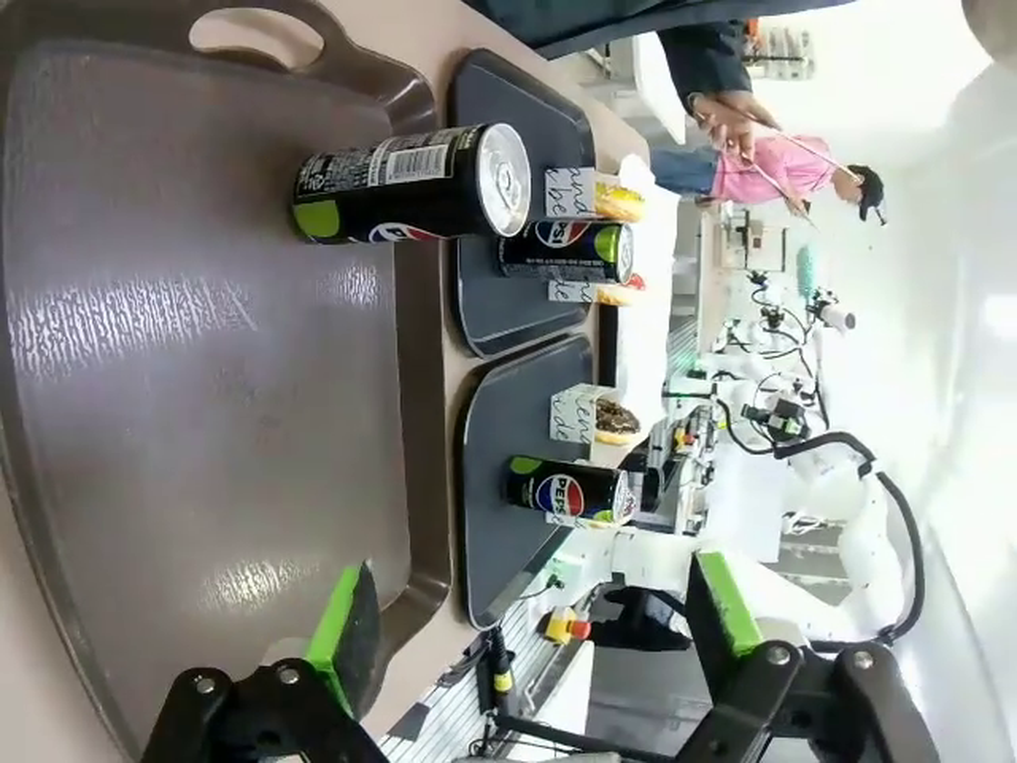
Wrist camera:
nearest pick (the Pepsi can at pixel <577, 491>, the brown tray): The brown tray.
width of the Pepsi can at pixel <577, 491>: 2.0 in.
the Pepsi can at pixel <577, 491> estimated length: 4.6 in.
